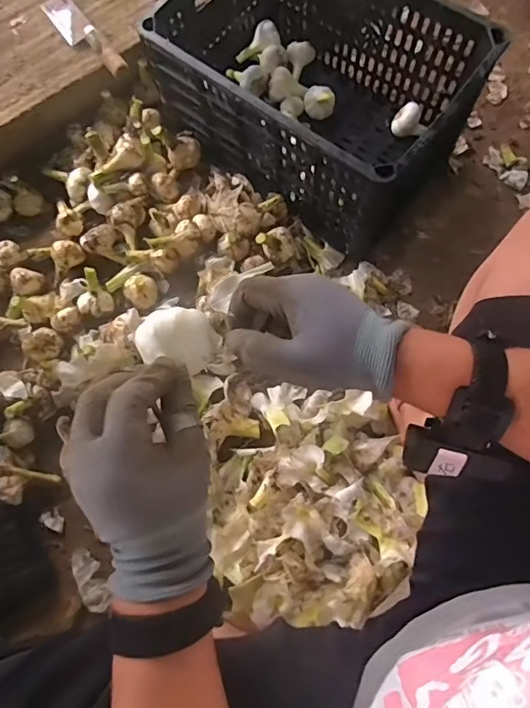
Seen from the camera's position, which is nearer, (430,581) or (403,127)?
(430,581)

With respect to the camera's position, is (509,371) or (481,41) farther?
(481,41)

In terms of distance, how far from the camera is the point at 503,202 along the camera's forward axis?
823 mm

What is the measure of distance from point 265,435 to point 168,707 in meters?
0.485

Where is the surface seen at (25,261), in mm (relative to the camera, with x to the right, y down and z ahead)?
(-413, -160, 806)

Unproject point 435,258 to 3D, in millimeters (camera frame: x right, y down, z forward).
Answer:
(292, -164, 805)

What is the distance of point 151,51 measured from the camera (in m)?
0.685

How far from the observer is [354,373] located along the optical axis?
0.313 m

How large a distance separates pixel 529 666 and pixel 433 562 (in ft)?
0.872

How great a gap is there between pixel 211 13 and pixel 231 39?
0.075m

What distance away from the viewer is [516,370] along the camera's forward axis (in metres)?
0.307

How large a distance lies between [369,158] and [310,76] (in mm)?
200

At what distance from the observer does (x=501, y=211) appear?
0.819 meters

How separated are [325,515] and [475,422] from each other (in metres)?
0.400

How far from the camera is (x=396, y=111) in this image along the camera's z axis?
2.707 feet

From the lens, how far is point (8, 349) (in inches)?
31.63

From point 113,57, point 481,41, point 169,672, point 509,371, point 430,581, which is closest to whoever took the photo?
point 169,672

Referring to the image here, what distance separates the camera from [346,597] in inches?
23.58

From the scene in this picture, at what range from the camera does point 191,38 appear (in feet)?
2.424

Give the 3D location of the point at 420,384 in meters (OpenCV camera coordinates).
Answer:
(0.102, 0.020, 0.314)

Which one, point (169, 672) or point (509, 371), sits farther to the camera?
point (509, 371)

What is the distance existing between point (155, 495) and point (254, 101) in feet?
1.747

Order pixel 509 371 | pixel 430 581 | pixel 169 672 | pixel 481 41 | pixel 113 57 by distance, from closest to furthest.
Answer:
pixel 169 672 → pixel 509 371 → pixel 430 581 → pixel 481 41 → pixel 113 57
